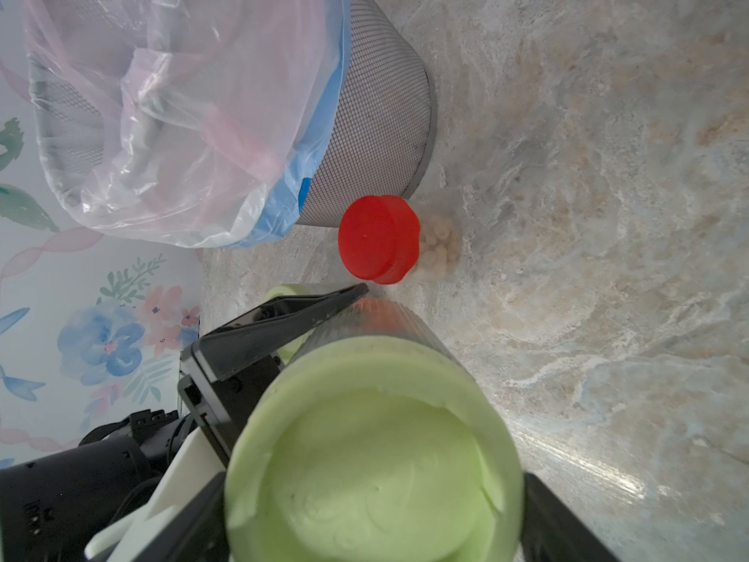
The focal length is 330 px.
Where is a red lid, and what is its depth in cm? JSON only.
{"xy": [377, 246], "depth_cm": 27.4}
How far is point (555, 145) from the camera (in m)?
0.31
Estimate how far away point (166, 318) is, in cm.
71.3
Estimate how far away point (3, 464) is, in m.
0.55
